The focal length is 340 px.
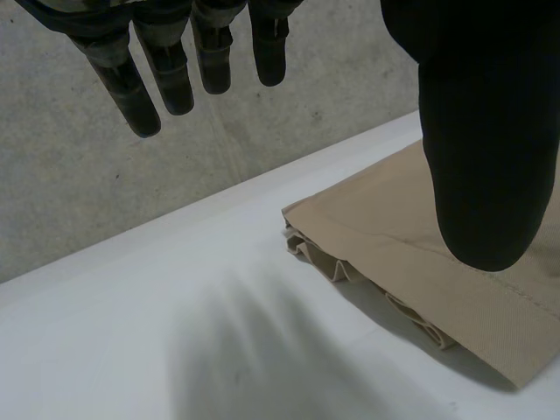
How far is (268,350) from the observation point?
0.326m

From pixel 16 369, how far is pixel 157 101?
1.493 ft

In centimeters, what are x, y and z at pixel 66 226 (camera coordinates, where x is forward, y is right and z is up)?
(61.2, -38.4, -2.4)

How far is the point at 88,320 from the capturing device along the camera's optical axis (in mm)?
438

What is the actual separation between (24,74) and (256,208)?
0.430 m

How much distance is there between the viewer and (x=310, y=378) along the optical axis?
0.288 meters

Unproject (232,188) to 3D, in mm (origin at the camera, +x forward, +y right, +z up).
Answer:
(696, -98, 49)

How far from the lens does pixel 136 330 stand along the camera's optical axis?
401 mm

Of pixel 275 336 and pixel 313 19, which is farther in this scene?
pixel 313 19

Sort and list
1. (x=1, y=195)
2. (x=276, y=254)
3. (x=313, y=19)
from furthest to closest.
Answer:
1. (x=313, y=19)
2. (x=1, y=195)
3. (x=276, y=254)

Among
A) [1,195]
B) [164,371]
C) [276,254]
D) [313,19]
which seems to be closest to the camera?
[164,371]

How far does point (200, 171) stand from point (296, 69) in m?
0.289

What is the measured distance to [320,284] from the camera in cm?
38.4

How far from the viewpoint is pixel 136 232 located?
2.066ft

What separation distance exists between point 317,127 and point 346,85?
0.117 meters

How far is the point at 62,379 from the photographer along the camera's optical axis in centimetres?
36.0

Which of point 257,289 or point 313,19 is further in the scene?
point 313,19

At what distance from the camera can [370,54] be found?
76.8cm

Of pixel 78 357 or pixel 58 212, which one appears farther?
pixel 58 212

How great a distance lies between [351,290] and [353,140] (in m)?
0.477

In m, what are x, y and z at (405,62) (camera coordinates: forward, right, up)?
(0.806, 0.294, 0.355)

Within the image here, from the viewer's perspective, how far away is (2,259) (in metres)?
0.586

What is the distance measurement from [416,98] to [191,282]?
0.699 meters
